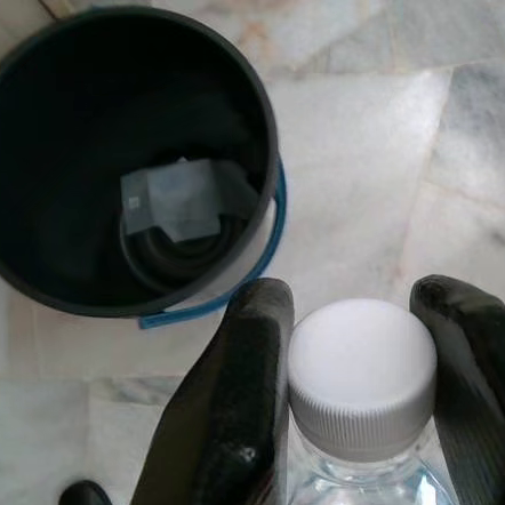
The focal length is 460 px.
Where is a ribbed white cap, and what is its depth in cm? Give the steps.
Position in the image: (360, 354)
Edges: (362, 299), (362, 462)
Span in pixels = 462 − 299 = 163 px
Physical span ≈ 3.1 cm
Depth = focal length × physical span / span in pixels = 460 × 3.1 / 163 = 8.7 cm
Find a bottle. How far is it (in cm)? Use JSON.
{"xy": [358, 433], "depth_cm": 7.7}
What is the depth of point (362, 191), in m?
0.689
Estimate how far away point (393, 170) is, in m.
0.692
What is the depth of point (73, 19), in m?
0.420
